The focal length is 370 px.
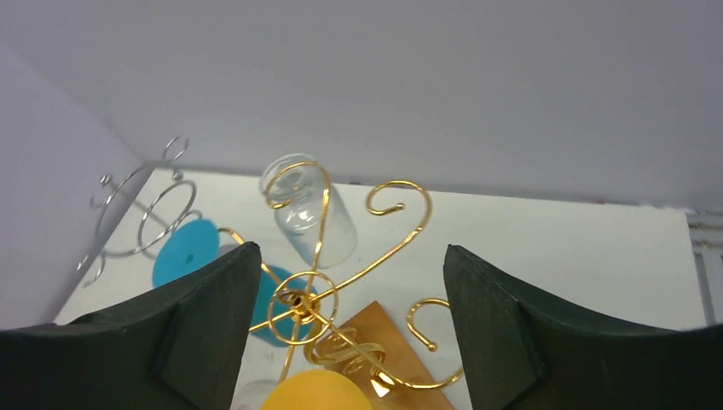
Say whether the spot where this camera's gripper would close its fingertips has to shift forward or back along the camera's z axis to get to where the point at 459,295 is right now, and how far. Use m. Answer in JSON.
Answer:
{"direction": "back", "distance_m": 0.023}

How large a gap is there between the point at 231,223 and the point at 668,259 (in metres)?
0.758

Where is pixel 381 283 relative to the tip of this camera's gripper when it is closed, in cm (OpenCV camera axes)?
(4.1, 11.3, 46.9)

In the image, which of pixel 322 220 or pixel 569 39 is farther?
pixel 569 39

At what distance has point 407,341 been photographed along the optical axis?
0.551 metres

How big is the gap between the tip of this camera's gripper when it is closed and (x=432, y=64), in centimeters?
39.5

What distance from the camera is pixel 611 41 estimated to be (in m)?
0.390

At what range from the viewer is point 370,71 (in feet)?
1.680

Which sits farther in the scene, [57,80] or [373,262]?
[57,80]

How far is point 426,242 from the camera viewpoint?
2.094 ft

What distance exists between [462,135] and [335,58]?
0.222m

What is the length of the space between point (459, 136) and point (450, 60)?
0.459 ft

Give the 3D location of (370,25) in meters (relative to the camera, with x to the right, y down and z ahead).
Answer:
(0.014, -0.219, 0.452)

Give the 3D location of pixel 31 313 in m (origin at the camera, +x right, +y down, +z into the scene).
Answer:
(-0.659, 0.218, 0.735)

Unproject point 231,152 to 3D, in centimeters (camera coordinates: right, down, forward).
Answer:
(-27.4, -11.1, 79.4)

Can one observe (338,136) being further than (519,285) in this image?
Yes

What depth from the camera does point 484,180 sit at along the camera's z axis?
0.644 m

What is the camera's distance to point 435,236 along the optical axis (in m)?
0.639

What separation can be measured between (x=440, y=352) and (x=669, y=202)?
42.3 cm

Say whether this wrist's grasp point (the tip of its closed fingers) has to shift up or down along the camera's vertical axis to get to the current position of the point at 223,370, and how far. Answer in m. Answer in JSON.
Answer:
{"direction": "down", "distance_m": 0.030}

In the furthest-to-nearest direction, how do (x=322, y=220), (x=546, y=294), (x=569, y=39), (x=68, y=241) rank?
(x=68, y=241), (x=569, y=39), (x=322, y=220), (x=546, y=294)

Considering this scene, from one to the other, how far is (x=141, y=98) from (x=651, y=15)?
79.1 centimetres

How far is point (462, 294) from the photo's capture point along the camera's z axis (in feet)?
0.404

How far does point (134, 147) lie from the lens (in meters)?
0.890

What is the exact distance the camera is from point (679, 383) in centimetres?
4.5

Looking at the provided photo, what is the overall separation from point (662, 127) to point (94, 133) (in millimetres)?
1037

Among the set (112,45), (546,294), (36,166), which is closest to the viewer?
(546,294)
